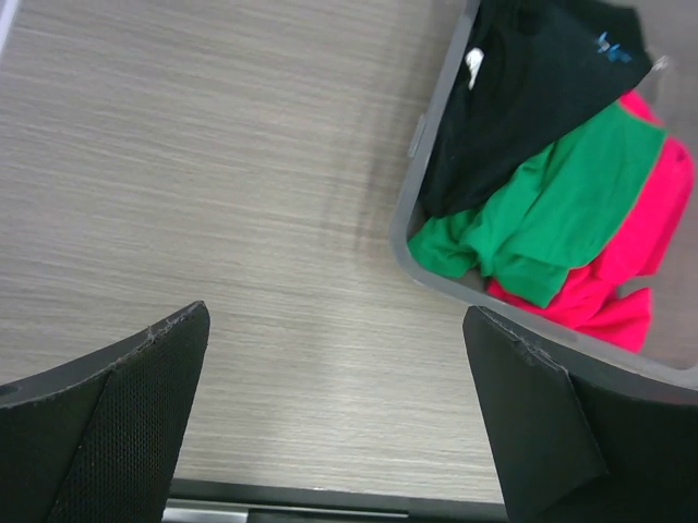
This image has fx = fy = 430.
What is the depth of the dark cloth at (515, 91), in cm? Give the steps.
Physical size ≈ 12.3 cm
Edge pixels: (471, 33), (553, 141)
Size in pixels = sqrt((553 - 471)^2 + (141 - 33)^2) = 136 px
Depth = focal length * physical size / size in pixels = 430 * 12.3 / 136 = 38.9 cm
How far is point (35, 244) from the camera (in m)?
0.35
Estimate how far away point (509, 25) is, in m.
0.40
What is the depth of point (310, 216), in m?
0.40
